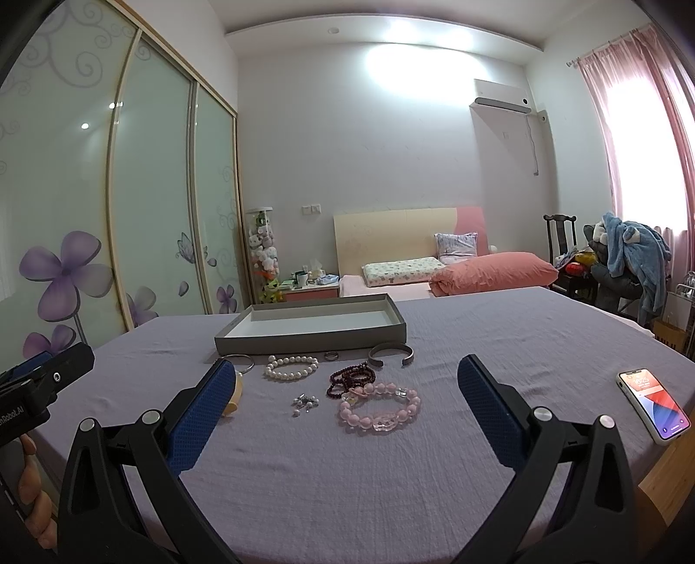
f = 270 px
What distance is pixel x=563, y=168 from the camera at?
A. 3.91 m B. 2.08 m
B
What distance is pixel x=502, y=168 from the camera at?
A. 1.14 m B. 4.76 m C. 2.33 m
C
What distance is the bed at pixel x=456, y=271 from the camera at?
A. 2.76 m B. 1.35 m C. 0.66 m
B
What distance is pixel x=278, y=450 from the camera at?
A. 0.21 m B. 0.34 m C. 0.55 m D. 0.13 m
A
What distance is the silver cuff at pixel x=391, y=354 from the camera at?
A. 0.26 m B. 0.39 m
B
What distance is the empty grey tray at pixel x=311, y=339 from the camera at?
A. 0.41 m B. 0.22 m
A
